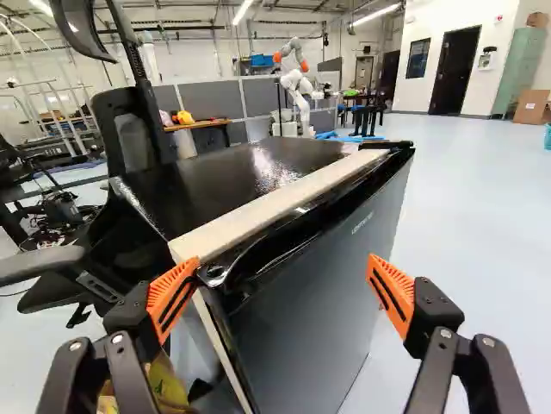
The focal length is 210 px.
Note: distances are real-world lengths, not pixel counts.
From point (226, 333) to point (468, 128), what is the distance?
5.812 meters

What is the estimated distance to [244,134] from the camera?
3115mm

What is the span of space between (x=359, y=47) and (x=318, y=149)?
8177 mm

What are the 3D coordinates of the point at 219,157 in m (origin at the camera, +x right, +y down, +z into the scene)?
(-0.140, -0.128, 0.445)

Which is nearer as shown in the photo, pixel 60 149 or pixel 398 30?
pixel 60 149

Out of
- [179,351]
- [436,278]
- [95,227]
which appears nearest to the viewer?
[95,227]

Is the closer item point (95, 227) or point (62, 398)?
point (62, 398)

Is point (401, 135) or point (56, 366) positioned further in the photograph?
point (401, 135)

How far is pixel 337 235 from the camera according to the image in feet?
0.823

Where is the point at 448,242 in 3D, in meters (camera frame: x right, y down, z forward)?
(1.065, 0.172, 1.318)

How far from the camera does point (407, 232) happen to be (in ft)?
4.728

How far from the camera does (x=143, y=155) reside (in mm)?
603

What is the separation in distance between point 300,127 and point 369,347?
8.570 feet

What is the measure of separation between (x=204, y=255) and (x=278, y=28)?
7.889 m

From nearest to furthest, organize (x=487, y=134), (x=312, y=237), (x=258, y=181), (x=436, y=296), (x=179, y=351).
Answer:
(x=436, y=296)
(x=312, y=237)
(x=258, y=181)
(x=179, y=351)
(x=487, y=134)

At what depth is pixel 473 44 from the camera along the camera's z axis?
176.62 inches

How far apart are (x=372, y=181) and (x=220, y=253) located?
247mm

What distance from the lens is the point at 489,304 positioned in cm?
92.1

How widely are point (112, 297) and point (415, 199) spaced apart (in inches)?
83.80

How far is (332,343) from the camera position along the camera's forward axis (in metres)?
0.381

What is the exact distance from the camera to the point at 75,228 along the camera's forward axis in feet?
5.244

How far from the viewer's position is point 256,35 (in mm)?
5795

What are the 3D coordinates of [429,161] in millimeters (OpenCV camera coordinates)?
(1878, -707, 2644)
